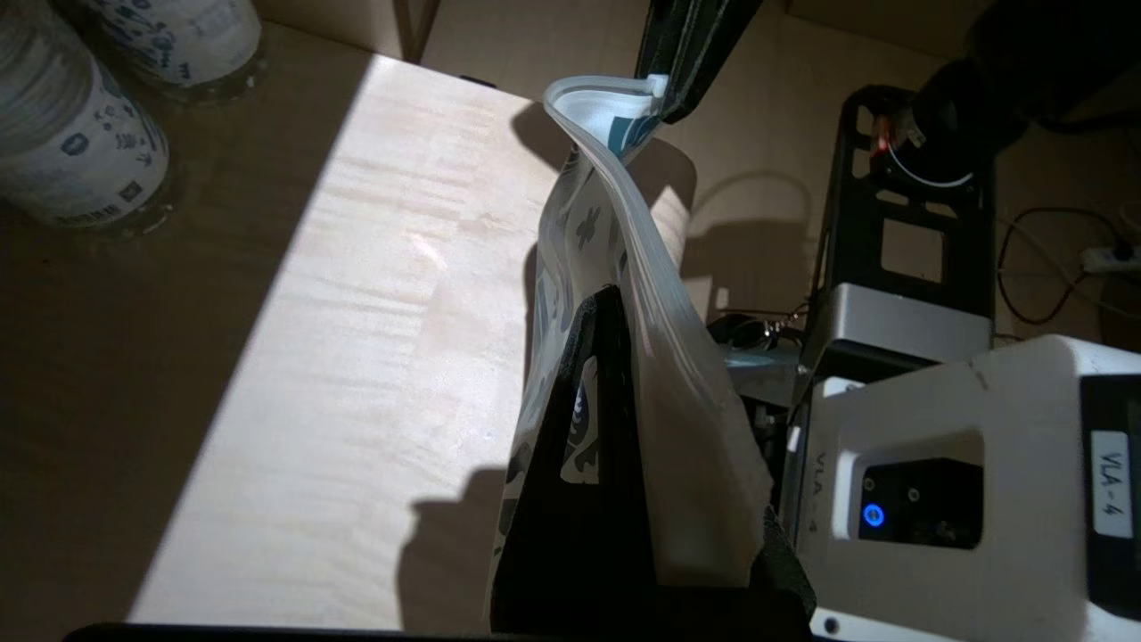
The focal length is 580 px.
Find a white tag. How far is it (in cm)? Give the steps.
Location: (1107, 440)
Edge pixels: (1108, 431), (1113, 536)
Apparent size = sqrt((1113 - 1108)**2 + (536 - 431)**2) = 105 px
Actual size ~ 4.0 cm
Depth = focal length * actual size / apparent size = 580 * 4.0 / 105 = 22.1 cm
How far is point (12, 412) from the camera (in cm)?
25.2
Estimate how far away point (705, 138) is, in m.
1.23
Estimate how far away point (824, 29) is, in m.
1.38
